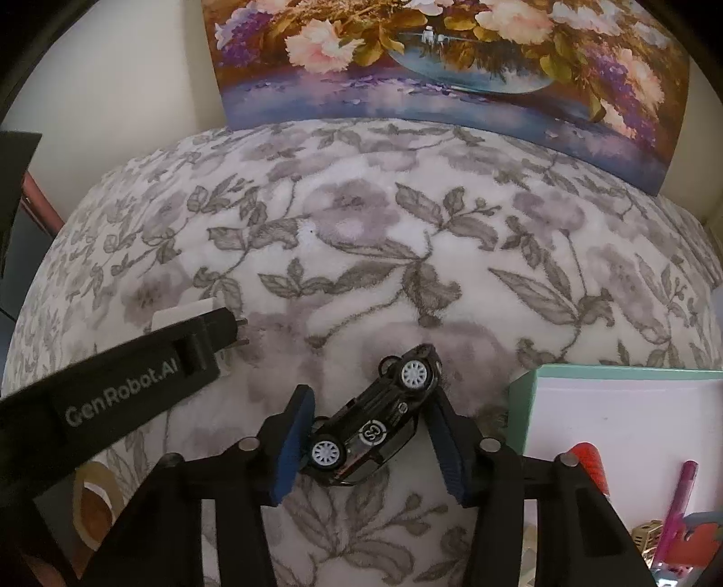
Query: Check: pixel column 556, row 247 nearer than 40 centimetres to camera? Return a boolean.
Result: true
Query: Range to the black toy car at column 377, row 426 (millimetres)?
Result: 97 millimetres
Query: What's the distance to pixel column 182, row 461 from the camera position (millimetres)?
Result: 63 millimetres
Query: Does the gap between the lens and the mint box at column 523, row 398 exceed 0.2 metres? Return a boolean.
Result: false
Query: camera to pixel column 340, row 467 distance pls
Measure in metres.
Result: 0.092 metres
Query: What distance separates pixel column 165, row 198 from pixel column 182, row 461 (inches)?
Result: 11.8 inches
